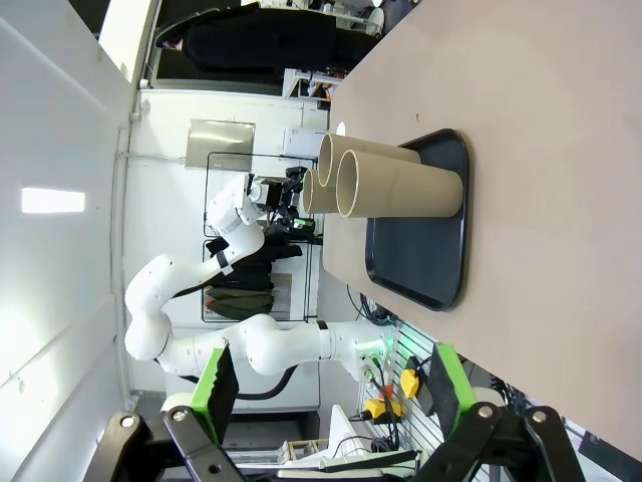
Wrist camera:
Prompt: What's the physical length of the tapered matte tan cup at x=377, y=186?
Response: I'd put the tapered matte tan cup at x=377, y=186 at 170 millimeters.

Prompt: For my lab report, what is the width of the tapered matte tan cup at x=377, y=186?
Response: Close to 70 millimeters.

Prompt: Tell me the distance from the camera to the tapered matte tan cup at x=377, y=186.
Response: Maybe 420 millimeters.

